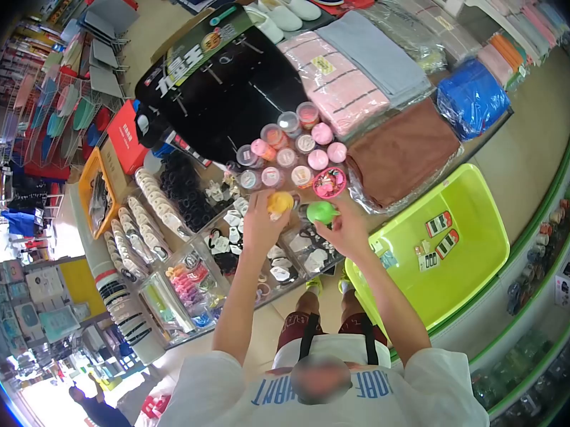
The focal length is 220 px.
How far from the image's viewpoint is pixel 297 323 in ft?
2.151

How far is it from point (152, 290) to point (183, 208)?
0.440 meters

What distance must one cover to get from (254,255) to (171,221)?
17.08 inches

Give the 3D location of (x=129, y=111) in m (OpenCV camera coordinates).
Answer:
(-0.659, -0.426, 0.678)

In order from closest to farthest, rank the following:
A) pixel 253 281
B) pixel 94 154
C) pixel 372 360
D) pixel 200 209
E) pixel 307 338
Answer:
pixel 253 281
pixel 372 360
pixel 307 338
pixel 200 209
pixel 94 154

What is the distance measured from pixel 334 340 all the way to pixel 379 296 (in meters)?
0.255

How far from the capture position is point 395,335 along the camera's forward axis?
0.351 metres

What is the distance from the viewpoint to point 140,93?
1.647 ft

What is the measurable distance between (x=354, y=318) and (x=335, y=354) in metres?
0.273

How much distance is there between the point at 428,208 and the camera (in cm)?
101.4

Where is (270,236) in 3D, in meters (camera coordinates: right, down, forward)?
(-0.028, 0.046, 0.438)

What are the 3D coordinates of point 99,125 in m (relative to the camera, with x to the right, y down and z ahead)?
(-2.175, -1.020, 1.705)

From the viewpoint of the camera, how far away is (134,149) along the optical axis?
2.255 feet

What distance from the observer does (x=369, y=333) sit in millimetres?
554

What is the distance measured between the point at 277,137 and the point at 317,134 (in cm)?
11.4

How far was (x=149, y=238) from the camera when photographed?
72.8 centimetres

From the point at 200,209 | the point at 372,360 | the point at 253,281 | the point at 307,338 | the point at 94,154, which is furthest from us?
the point at 94,154

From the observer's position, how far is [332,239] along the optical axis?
43.1 cm

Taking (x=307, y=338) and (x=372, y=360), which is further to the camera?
(x=307, y=338)

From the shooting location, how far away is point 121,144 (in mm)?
695

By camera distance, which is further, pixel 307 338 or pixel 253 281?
pixel 307 338

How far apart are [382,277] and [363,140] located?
37.0 cm
